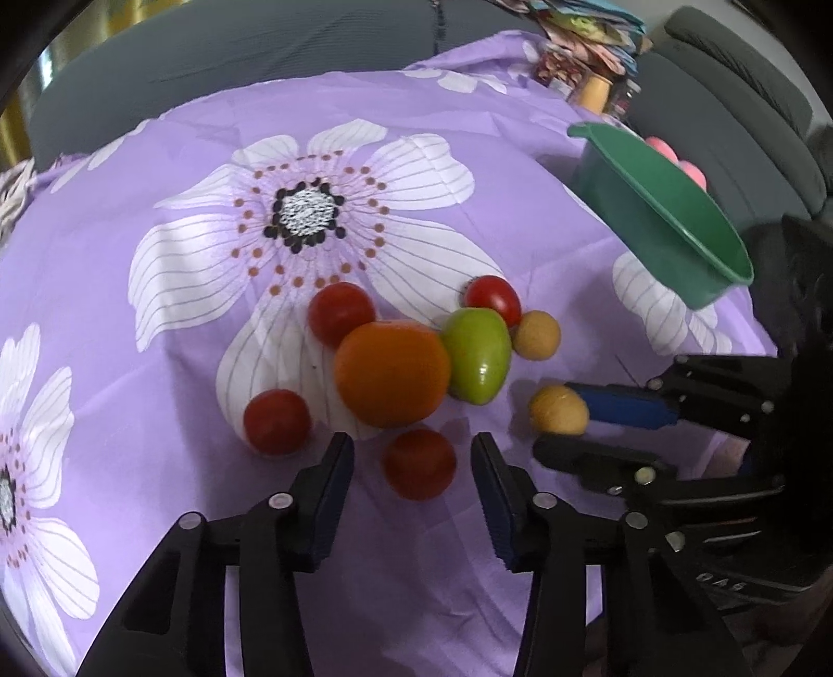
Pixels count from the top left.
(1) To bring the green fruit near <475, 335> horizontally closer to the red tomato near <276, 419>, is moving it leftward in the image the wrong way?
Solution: no
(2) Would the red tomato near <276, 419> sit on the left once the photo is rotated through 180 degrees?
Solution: no
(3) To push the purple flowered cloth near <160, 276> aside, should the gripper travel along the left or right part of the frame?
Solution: left
